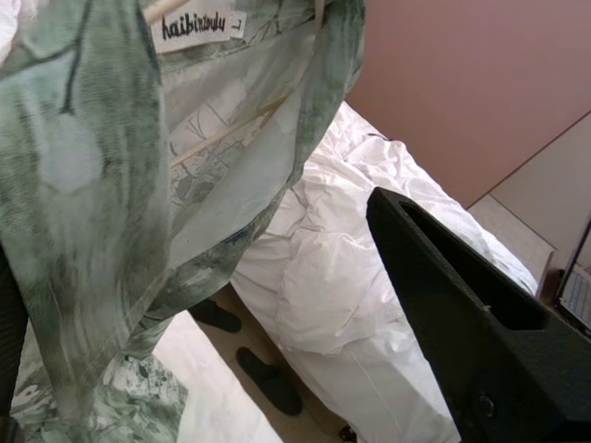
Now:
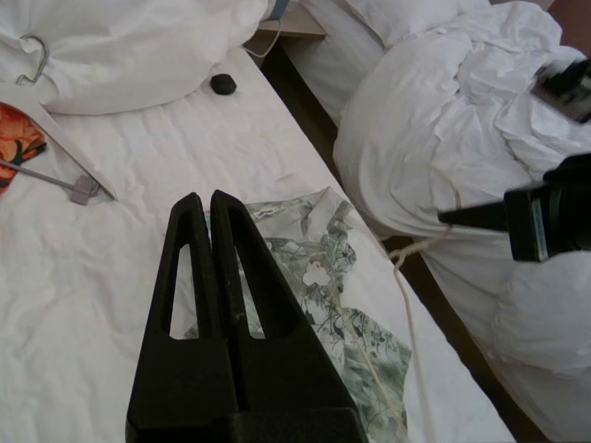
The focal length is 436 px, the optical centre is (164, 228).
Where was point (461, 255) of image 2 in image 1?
[246, 259]
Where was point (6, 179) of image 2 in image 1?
out of view
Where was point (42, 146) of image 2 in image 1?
out of view
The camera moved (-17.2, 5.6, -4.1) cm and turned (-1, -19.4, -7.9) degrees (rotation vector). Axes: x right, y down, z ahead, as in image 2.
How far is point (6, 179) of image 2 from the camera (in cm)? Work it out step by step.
In image 1: out of view, so can't triangulate
Estimated depth ≈ 70.6 cm
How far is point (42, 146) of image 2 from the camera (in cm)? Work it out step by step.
In image 1: out of view, so can't triangulate
Estimated depth ≈ 78.2 cm
